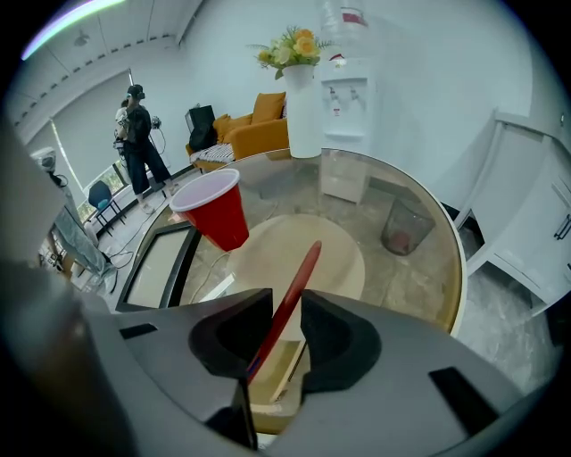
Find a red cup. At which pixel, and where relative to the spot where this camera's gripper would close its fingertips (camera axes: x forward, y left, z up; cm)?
(214, 211), offset (0.3, 5.7, 6.3)

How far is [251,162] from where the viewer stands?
1.420 ft

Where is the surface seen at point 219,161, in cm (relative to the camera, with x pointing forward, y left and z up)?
(98.0, 55.1, 50.0)

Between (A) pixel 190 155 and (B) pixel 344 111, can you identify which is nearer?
(B) pixel 344 111

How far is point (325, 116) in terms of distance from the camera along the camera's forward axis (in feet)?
2.099

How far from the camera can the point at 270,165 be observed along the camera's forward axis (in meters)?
0.419

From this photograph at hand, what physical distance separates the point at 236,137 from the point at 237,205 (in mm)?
829

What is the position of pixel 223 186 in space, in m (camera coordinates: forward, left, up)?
(0.131, 0.067, 0.038)

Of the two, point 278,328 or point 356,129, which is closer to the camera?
point 278,328

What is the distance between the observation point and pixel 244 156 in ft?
2.697

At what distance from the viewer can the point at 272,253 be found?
0.445 metres

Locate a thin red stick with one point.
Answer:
(294, 286)

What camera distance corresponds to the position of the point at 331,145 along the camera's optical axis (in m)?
0.710

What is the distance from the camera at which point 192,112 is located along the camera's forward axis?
4.895 feet

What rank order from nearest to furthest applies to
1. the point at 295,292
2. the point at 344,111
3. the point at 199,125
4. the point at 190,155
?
the point at 295,292 < the point at 344,111 < the point at 199,125 < the point at 190,155

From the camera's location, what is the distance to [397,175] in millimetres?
254

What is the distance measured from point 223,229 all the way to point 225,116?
218.2 centimetres

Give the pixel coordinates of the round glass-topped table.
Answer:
(418, 232)

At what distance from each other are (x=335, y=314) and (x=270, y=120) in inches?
52.34

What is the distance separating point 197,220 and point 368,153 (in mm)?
819

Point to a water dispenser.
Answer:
(347, 89)
